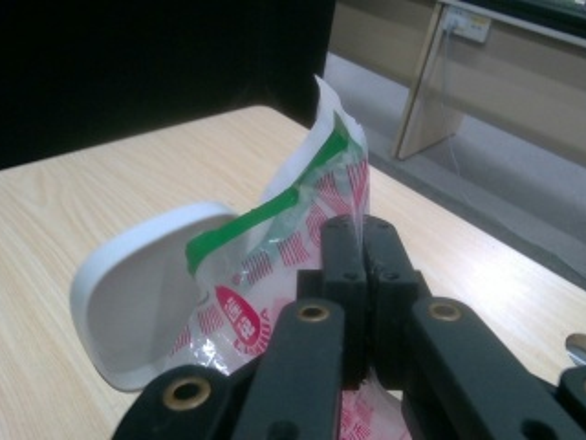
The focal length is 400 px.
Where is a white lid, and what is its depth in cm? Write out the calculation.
Position in the image: (134, 288)
Opposite edges: (96, 367), (175, 210)
Size in pixels = sqrt((175 - 96)^2 + (367 - 210)^2) = 176 px
Physical size: about 6.7 cm
Distance = focal length * physical size / size in pixels = 400 * 6.7 / 176 = 15.2 cm
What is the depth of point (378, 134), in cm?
209.4
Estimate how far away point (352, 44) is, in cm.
183.2
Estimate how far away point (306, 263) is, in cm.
12.0
